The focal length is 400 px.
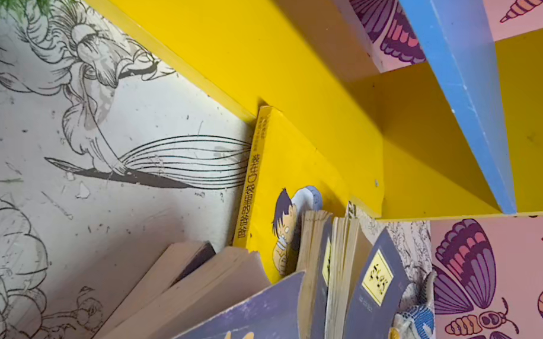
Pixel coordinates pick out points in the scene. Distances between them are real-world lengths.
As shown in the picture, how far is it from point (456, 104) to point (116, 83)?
0.211m

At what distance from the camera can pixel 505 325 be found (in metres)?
0.736

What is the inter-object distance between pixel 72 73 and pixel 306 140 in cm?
20.2

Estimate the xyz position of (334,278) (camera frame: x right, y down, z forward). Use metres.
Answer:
(0.045, 0.078, 0.322)

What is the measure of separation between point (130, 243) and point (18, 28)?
11.2cm

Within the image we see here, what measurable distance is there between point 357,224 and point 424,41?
0.513 feet

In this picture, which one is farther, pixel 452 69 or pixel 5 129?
pixel 452 69

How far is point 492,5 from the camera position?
0.622 meters

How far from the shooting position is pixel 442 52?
22.7cm

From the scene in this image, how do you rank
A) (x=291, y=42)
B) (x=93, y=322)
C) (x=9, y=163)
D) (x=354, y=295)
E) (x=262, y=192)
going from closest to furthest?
(x=9, y=163), (x=93, y=322), (x=262, y=192), (x=354, y=295), (x=291, y=42)

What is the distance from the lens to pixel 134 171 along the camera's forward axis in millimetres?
213

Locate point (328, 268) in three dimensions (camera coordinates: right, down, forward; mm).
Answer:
(40, 72, 325)

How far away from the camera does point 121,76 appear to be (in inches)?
8.35

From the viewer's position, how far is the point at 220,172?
27.8cm

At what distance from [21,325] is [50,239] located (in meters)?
0.035

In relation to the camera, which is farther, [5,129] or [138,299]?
[138,299]

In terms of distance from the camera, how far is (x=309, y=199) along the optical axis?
34.7cm

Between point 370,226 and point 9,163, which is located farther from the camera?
point 370,226

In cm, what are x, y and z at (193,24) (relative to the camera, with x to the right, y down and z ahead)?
(-5.3, -8.9, 25.4)

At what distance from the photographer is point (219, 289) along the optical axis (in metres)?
0.187

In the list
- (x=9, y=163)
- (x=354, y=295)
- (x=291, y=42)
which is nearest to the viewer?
(x=9, y=163)

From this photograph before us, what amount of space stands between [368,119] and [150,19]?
36.2 centimetres

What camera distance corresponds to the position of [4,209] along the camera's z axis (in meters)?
0.150
